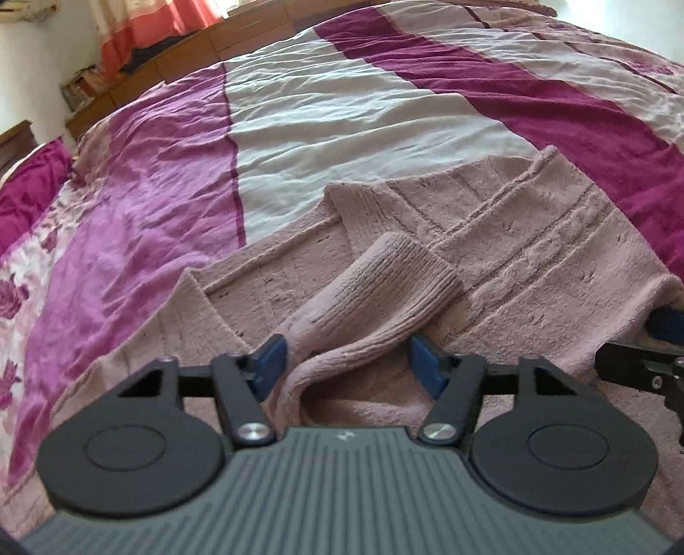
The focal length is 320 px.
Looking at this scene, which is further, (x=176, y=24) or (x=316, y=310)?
(x=176, y=24)

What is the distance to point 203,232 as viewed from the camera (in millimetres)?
316

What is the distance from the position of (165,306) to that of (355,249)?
170 millimetres

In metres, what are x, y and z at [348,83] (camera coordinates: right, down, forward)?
(0.003, -0.297, 0.467)

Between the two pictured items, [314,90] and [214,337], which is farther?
[314,90]

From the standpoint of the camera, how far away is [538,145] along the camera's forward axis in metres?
0.253

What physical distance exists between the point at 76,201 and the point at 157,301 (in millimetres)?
747

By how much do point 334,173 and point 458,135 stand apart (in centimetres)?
13.6

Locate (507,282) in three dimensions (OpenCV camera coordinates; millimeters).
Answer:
(94, 11, 168)

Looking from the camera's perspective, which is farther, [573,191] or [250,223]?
[250,223]

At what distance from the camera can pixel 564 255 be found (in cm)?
16.6

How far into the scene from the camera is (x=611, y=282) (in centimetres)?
14.5

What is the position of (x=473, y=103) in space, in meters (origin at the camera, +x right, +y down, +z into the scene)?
(0.149, -0.187, 0.319)

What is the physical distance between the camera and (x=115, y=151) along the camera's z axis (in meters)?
0.689

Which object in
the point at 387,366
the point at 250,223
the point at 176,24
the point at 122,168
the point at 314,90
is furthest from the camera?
the point at 176,24

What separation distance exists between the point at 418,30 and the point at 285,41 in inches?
15.18

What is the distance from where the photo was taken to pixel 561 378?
0.073m

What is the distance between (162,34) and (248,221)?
222.4cm

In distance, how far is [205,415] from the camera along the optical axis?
6.58 inches

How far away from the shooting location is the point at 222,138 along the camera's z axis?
0.460 meters

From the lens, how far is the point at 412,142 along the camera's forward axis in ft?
1.023

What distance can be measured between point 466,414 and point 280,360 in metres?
0.089

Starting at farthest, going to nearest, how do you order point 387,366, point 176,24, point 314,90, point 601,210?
point 176,24, point 314,90, point 601,210, point 387,366
